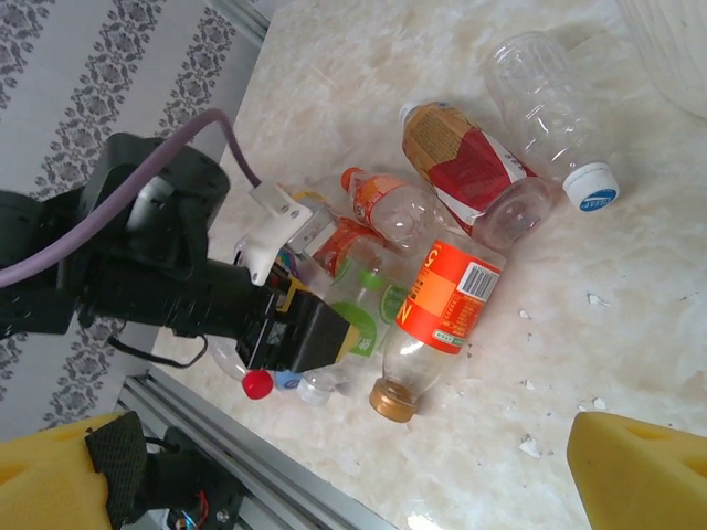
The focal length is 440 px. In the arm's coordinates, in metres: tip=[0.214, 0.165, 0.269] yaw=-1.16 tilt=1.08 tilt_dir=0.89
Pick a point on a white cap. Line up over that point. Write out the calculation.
White cap: pixel (592, 187)
Where the gripper would land: (626, 459)
Error right in the picture ≈ 0.030 m (measured in the arm's xy plane; from this camera angle, the point appears left of the landing spot)
Error up in the picture ≈ 0.167 m
Picture right, in the arm's axes = (cos(yaw), sin(yaw)) = (cos(-1.16), sin(-1.16)) = (0.399, -0.917)
Picture up, in the arm's axes = (-sin(yaw), cos(yaw)) = (0.917, 0.399)
Move = error right * picture right + error up * picture up = 0.030 * (0.399, -0.917) + 0.167 * (0.917, 0.399) = (0.165, 0.039) m
Target = tip + move = (0.214, 0.165) + (0.165, 0.039) = (0.379, 0.204) m
Length of the move = sqrt(0.165^2 + 0.039^2) = 0.170 m
Lined up to begin with (within 0.02 m)? 0.170 >= 0.02, so no
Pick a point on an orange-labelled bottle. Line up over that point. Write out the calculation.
Orange-labelled bottle: pixel (442, 310)
Where the gripper would land: (626, 459)
Error right in the picture ≈ -0.087 m
Error up in the picture ≈ 0.106 m
Picture right, in the arm's axes = (cos(yaw), sin(yaw)) = (cos(-1.16), sin(-1.16)) = (0.399, -0.917)
Picture up, in the arm's axes = (-sin(yaw), cos(yaw)) = (0.917, 0.399)
Move = error right * picture right + error up * picture up = -0.087 * (0.399, -0.917) + 0.106 * (0.917, 0.399) = (0.062, 0.122) m
Target = tip + move = (0.214, 0.165) + (0.062, 0.122) = (0.276, 0.287) m
Length of the move = sqrt(0.062^2 + 0.122^2) = 0.137 m
Lined up to begin with (within 0.02 m)? 0.137 >= 0.02, so no
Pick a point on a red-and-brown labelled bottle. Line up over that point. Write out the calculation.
Red-and-brown labelled bottle: pixel (464, 155)
Where the gripper would land: (626, 459)
Error right in the picture ≈ -0.046 m
Error up in the picture ≈ 0.223 m
Picture right, in the arm's axes = (cos(yaw), sin(yaw)) = (cos(-1.16), sin(-1.16)) = (0.399, -0.917)
Picture up, in the arm's axes = (-sin(yaw), cos(yaw)) = (0.917, 0.399)
Move = error right * picture right + error up * picture up = -0.046 * (0.399, -0.917) + 0.223 * (0.917, 0.399) = (0.186, 0.131) m
Target = tip + move = (0.214, 0.165) + (0.186, 0.131) = (0.400, 0.296) m
Length of the move = sqrt(0.186^2 + 0.131^2) = 0.228 m
Lined up to begin with (within 0.02 m)? 0.228 >= 0.02, so no
